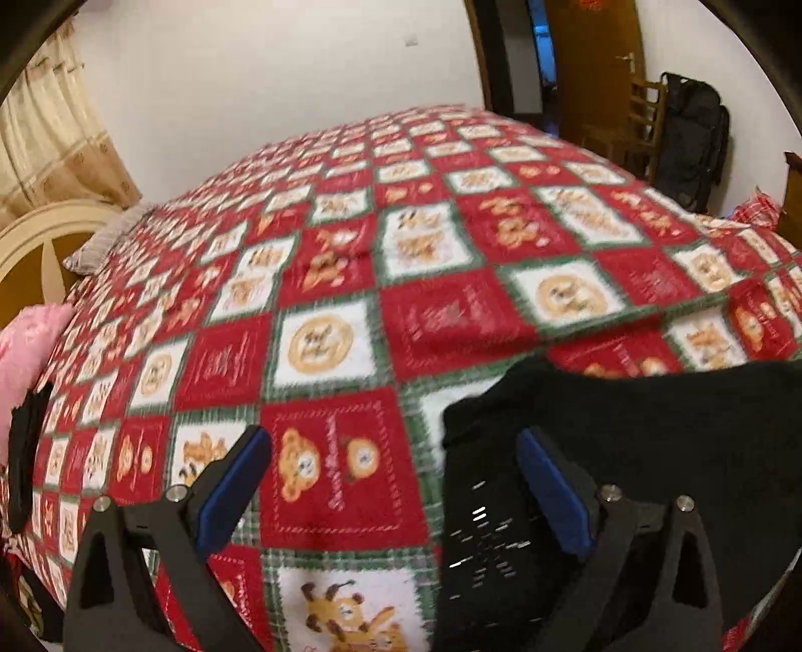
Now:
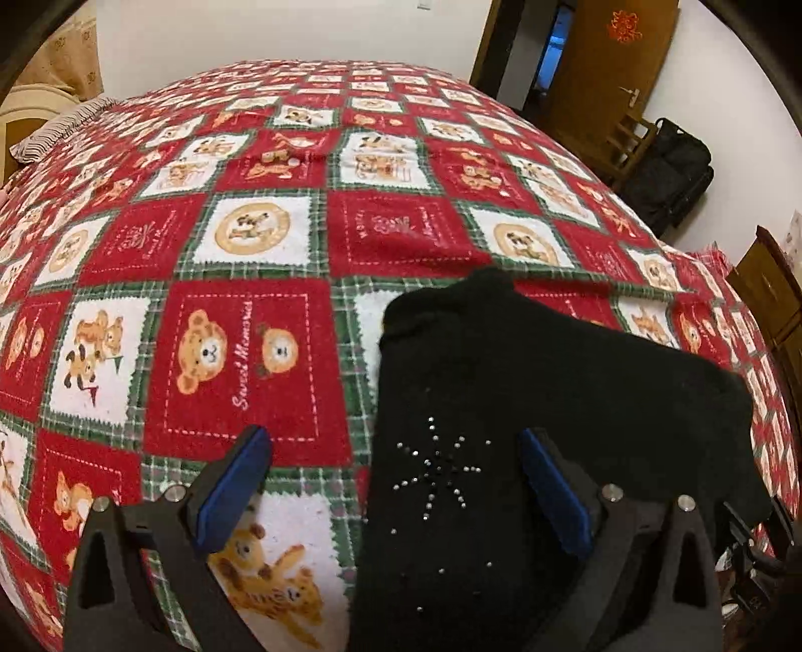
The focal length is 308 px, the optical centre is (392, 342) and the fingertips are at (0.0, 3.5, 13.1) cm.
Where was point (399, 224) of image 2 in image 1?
[449, 313]
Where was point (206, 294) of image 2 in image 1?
[293, 415]
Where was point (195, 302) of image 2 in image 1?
[285, 422]
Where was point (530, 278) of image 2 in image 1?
[577, 338]
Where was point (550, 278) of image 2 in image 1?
[597, 331]
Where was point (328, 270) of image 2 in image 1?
[393, 377]
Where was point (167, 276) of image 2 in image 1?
[255, 400]
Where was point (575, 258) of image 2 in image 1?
[621, 292]
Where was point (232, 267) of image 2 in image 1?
[311, 387]
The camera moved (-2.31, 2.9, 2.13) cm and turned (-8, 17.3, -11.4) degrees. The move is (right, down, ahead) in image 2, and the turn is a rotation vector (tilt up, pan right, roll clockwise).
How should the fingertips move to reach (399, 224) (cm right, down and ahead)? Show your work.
Same point in image 1: (449, 313)
Lens distortion: too large to triangulate
Depth by eye ≈ 19.3 cm
Right of the camera ≈ 0.5 cm
Down from the camera ≈ -7.8 cm
From the fingertips = (right, down, depth) − fingertips = (0.5, -7.8, 19.3) − (0.0, 3.5, 13.1) = (0.5, -11.3, 6.2) cm
Would the fingertips close on that exact spot? no
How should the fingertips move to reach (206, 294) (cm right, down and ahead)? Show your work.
Same point in image 1: (293, 415)
Lens distortion: too large to triangulate
Depth by eye ≈ 14.3 cm
Right of the camera ≈ -10.0 cm
Down from the camera ≈ -2.6 cm
From the fingertips = (right, down, depth) − fingertips = (-10.0, -2.6, 14.3) − (0.0, 3.5, 13.1) = (-10.0, -6.1, 1.2) cm
Would the fingertips close on that exact spot? no
